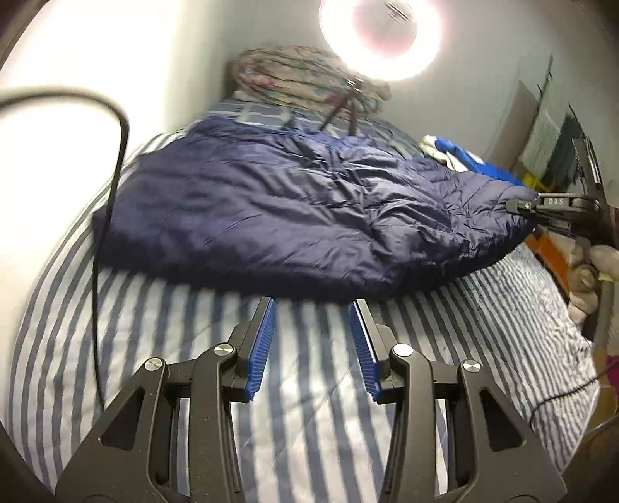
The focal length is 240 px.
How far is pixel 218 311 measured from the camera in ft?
0.517

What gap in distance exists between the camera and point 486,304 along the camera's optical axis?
0.219 m

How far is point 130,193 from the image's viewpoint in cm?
21.0

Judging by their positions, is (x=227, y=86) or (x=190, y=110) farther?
(x=227, y=86)

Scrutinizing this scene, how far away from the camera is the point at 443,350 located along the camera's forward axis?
0.165 metres

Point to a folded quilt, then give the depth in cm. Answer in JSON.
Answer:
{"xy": [302, 73], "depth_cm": 84.6}

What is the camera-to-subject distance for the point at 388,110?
1.433m

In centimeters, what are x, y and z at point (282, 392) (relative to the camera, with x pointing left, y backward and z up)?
(1.7, -12.6, -9.2)

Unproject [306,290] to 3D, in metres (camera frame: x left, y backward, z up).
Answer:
(0.002, -0.178, -0.035)

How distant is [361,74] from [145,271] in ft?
1.796

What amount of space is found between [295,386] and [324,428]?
3.4 centimetres

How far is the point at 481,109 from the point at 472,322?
88.57 inches

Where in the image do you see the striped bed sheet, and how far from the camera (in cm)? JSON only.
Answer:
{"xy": [154, 329], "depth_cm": 13.2}

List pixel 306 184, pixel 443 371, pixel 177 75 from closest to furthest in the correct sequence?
pixel 443 371 < pixel 306 184 < pixel 177 75

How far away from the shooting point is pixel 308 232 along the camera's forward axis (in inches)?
8.24

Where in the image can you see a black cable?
(112, 193)

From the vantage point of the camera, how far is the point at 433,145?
0.522 m

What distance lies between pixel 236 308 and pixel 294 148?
11.55 inches

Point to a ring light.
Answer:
(379,35)

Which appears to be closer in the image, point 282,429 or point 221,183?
point 282,429

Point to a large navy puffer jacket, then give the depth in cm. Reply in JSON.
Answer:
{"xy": [293, 209], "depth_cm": 22.7}

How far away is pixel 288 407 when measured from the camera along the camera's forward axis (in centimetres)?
11.9
